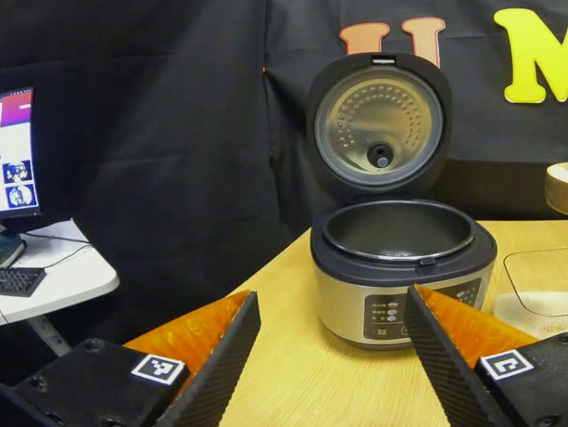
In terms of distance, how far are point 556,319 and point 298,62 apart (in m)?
0.968

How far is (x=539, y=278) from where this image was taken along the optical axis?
1.124ft

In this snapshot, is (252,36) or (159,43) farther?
(252,36)

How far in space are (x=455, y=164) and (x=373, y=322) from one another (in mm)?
557

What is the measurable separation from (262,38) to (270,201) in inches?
25.61

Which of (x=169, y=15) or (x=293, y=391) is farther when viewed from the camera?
(x=169, y=15)

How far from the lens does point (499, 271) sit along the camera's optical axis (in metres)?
0.411

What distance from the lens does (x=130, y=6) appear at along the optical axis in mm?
581

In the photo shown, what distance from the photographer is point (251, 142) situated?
92.7cm

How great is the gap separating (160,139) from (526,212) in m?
1.044

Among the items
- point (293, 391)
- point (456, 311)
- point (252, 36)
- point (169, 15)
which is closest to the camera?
point (456, 311)

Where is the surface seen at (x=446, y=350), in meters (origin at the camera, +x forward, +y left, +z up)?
(0.083, -0.053, -0.058)

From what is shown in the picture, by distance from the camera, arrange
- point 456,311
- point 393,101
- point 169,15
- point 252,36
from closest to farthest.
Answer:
point 456,311 → point 393,101 → point 169,15 → point 252,36

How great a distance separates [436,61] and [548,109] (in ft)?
1.075

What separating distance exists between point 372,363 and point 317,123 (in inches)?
14.65

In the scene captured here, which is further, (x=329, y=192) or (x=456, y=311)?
(x=329, y=192)

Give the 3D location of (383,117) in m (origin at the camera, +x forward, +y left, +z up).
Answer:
(0.393, -0.144, 0.159)

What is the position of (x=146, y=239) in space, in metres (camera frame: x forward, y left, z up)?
(0.836, 0.422, -0.100)

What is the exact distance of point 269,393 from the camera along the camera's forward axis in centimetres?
27.8

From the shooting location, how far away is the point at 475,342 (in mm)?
82

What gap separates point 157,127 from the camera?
2.532ft

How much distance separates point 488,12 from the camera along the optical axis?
42.9cm

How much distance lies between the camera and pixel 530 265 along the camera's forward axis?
391mm
